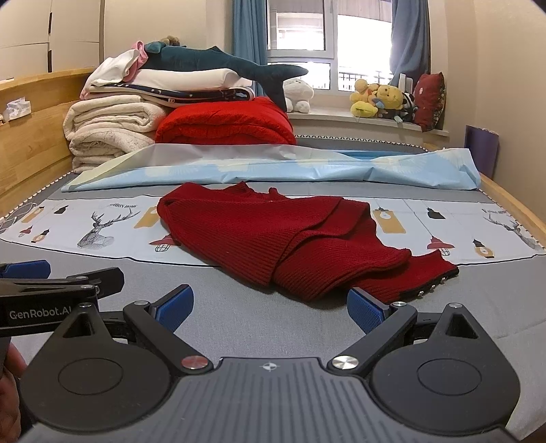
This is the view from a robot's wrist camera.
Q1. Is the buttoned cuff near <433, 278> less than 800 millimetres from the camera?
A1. Yes.

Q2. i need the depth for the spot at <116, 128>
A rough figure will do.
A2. 929 millimetres.

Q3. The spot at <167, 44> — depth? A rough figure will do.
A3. 1012 millimetres.

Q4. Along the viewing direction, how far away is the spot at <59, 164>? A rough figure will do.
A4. 973 millimetres.

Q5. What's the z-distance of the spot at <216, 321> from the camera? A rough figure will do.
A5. 350 millimetres.

